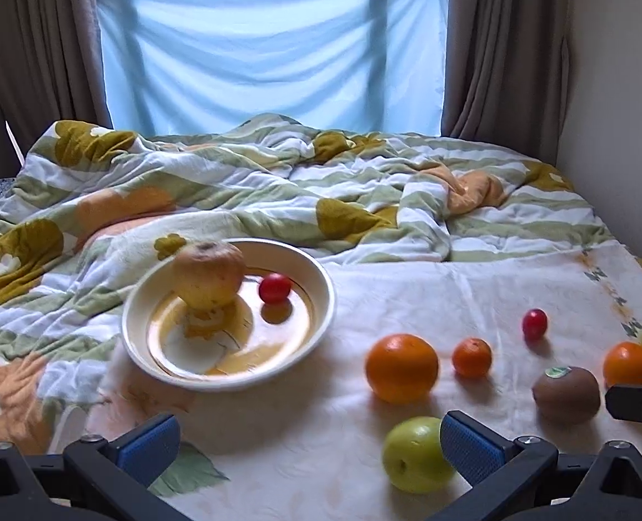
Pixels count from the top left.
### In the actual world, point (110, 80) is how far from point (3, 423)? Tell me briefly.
The straight-line distance between point (110, 80) and point (3, 423) is 51.9in.

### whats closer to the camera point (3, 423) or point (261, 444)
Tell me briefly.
In the comparison between point (3, 423) and point (261, 444), the closer to the camera is point (261, 444).

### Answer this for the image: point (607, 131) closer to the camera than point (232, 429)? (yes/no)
no

